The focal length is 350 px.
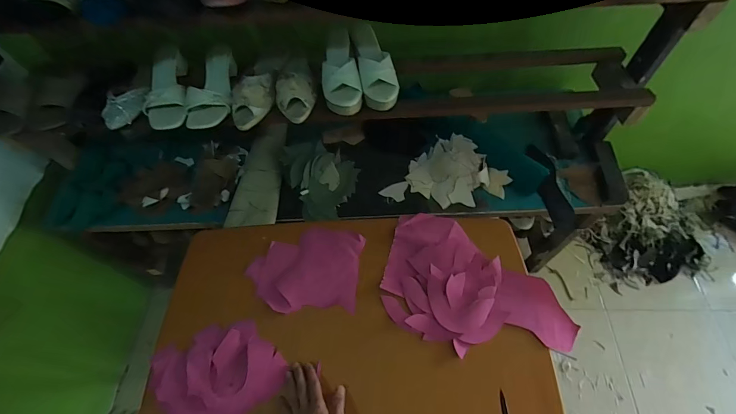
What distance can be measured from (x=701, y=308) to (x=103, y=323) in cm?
208.6

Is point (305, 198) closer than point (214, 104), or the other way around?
point (214, 104)

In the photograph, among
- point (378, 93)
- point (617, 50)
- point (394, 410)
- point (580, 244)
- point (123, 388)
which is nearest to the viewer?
point (394, 410)

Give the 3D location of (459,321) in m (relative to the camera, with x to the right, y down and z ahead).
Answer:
(0.175, 0.219, 0.666)

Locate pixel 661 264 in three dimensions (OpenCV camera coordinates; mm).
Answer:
(1167, 228, 1385)

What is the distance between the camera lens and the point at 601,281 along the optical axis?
54.93 inches

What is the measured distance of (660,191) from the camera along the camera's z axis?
4.966 feet

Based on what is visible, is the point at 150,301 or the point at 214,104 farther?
the point at 150,301

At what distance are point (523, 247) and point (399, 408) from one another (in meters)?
0.970

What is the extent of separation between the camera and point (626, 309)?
4.219 feet

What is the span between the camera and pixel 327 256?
0.740m

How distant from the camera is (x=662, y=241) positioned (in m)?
1.413

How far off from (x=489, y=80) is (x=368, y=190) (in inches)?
20.35

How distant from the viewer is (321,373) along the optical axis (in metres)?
0.633

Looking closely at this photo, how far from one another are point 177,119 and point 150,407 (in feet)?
1.811

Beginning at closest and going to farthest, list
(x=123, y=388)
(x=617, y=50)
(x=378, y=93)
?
(x=378, y=93)
(x=617, y=50)
(x=123, y=388)

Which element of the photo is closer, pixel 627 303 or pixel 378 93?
pixel 378 93

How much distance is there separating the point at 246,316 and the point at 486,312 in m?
0.466

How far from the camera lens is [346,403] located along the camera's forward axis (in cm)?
60.1

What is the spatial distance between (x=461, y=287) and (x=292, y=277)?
0.343m

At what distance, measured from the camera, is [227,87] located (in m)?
0.794

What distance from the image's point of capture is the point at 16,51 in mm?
825

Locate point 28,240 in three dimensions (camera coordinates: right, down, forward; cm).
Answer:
(-87.1, 8.5, 89.6)
